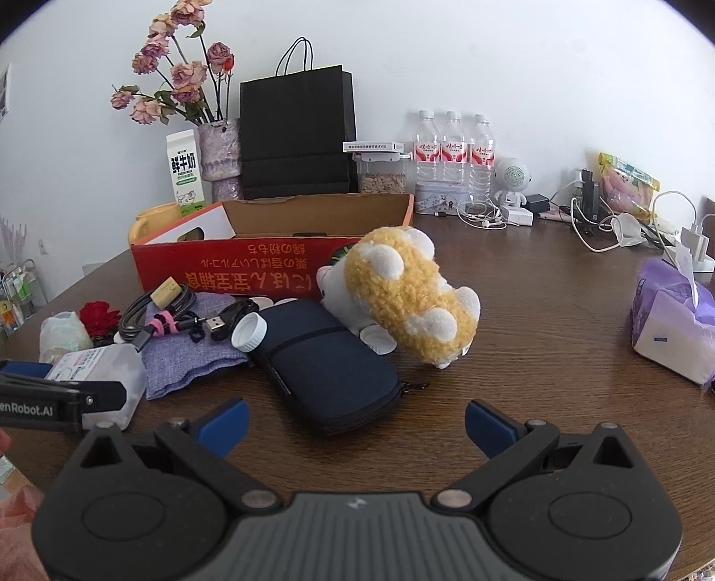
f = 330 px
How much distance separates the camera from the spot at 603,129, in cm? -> Maybe 54.9 centimetres.
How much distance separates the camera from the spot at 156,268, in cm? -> Maybe 34.1 centimetres.
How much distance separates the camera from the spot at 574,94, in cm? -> Maybe 52.8 centimetres.
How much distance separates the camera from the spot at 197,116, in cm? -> Maybe 61.3 centimetres.
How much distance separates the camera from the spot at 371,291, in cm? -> Maybe 20.7 centimetres.
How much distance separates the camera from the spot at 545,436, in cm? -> Maybe 7.6 centimetres.
